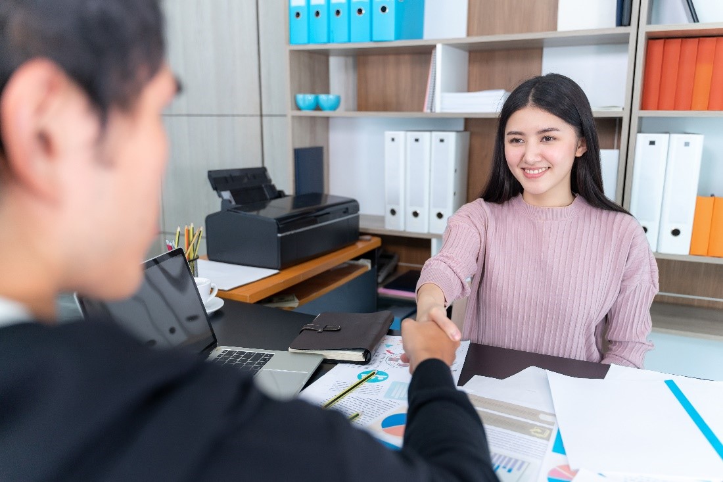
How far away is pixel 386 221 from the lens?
2.72 metres

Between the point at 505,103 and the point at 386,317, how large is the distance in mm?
752

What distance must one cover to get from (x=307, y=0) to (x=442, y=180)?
1012 mm

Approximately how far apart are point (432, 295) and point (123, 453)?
1.14m

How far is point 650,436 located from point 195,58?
2.94m

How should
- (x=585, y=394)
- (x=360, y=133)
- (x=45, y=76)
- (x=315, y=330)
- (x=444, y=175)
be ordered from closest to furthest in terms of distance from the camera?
(x=45, y=76) < (x=585, y=394) < (x=315, y=330) < (x=444, y=175) < (x=360, y=133)

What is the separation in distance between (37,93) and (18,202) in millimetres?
76

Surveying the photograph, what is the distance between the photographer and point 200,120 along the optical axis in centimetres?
326

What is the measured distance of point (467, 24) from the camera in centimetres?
268

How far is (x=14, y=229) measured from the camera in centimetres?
39

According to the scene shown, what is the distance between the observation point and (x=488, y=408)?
101 centimetres

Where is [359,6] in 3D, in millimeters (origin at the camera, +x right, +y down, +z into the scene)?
(-7, -1023, 2561)

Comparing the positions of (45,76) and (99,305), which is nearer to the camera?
(45,76)

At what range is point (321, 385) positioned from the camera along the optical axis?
3.65 feet

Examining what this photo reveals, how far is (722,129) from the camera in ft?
7.66

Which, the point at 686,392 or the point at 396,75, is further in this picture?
the point at 396,75

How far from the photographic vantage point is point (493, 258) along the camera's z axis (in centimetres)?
171

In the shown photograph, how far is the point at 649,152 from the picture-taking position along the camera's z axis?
2.13 metres

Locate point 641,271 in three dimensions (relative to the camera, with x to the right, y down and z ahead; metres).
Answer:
(0.75, 0.08, 1.58)

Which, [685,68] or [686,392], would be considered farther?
[685,68]

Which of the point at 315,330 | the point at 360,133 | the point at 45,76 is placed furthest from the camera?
the point at 360,133

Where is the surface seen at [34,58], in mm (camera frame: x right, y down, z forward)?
(-203, -113, 364)

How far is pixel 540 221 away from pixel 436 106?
38.1 inches
